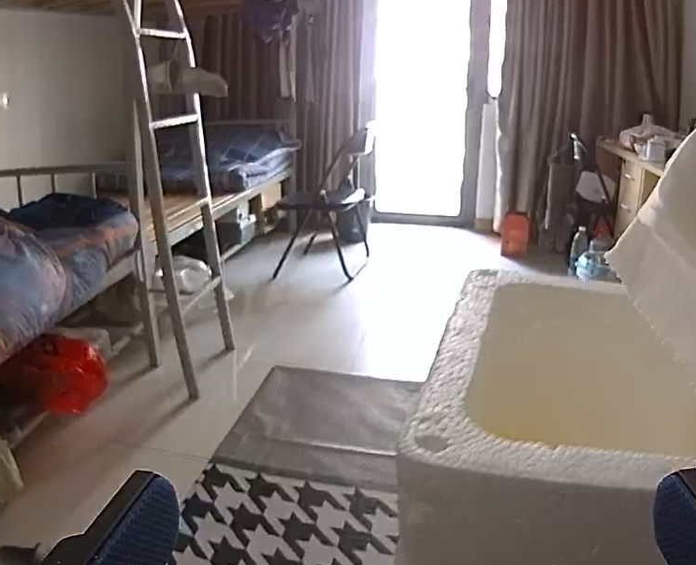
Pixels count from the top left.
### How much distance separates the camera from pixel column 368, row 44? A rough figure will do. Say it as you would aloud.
Three hundred fifty-seven centimetres

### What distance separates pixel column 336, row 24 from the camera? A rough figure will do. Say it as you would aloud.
Three hundred forty-nine centimetres

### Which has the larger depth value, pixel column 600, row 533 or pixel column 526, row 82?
Pixel column 526, row 82

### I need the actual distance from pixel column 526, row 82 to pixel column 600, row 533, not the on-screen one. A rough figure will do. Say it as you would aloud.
Three hundred sixty-nine centimetres

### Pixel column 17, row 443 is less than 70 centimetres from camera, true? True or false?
False

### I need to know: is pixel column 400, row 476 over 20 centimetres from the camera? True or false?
False

